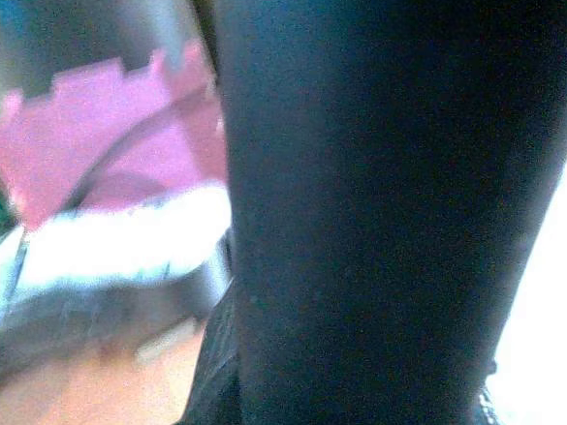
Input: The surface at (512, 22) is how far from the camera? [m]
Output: The surface at (512, 22) sits about 0.049 m away.
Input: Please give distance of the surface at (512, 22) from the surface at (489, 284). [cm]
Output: That's roughly 3.9 cm.
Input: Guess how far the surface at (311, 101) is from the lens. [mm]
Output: Depth: 54 mm.
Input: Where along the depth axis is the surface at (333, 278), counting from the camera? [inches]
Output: About 2.5 in.
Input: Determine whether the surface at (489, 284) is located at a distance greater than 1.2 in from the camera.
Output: yes
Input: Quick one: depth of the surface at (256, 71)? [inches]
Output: Its depth is about 2.1 in.
